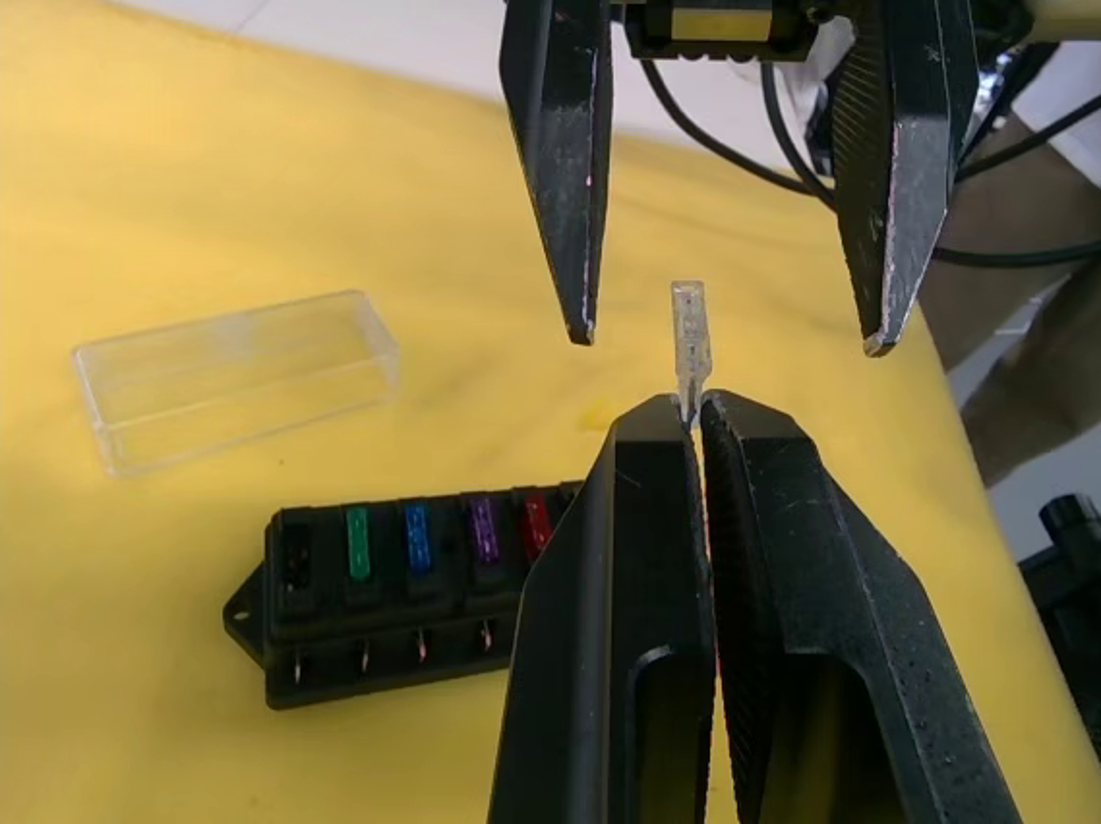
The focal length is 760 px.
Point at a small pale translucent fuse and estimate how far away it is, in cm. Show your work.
Position in the image: (687, 333)
Edges: (688, 280), (696, 423)
Size in the image = sqrt((696 - 688)**2 + (423 - 280)**2) = 143 px
Actual size ~ 1.8 cm
Depth = focal length * actual size / size in the image = 760 * 1.8 / 143 = 9.6 cm
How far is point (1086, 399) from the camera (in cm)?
91.9
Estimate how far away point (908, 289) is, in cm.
9.8
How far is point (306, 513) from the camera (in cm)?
20.1
